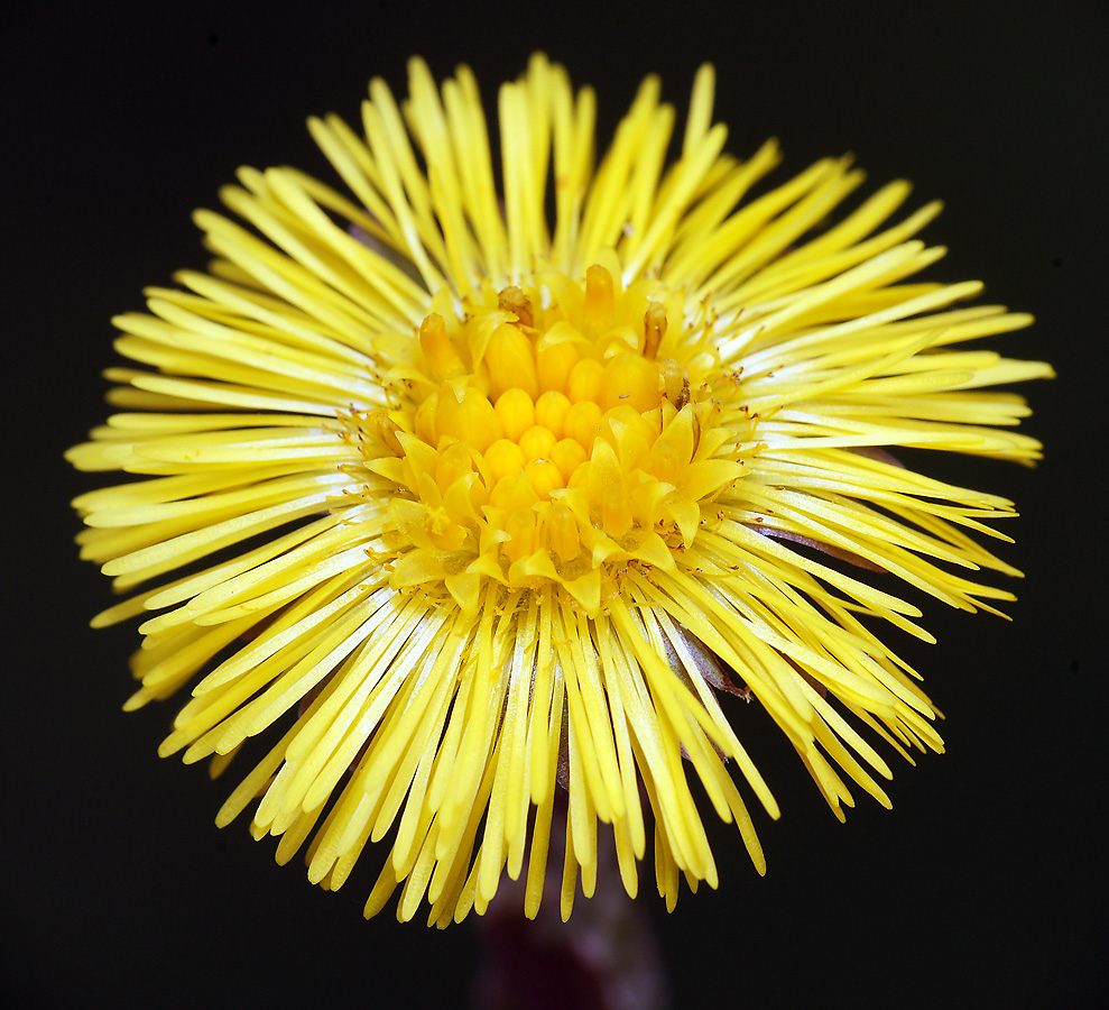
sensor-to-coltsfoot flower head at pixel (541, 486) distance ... 38mm
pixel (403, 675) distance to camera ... 38mm
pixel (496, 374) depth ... 40mm
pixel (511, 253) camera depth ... 45mm
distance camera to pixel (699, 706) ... 35mm
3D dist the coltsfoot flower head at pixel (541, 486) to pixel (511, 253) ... 10mm
